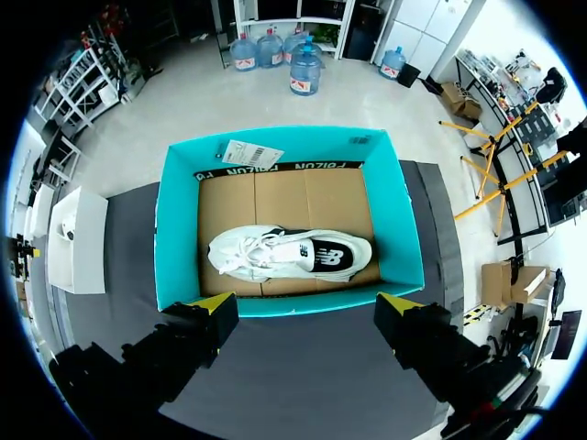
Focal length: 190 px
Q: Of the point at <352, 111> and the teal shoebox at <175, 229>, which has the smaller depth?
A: teal shoebox at <175, 229>
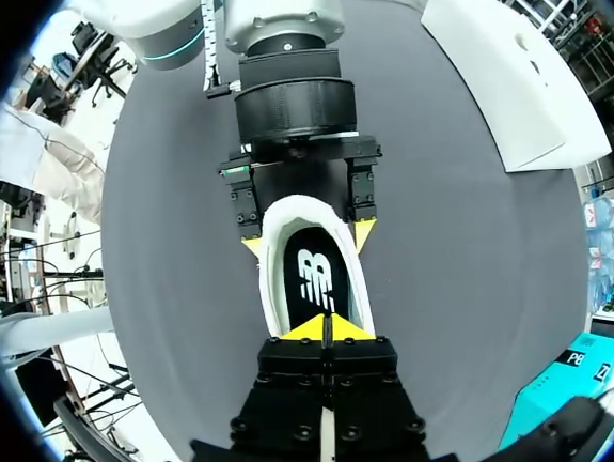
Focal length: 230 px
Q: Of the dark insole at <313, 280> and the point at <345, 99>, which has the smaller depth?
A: point at <345, 99>
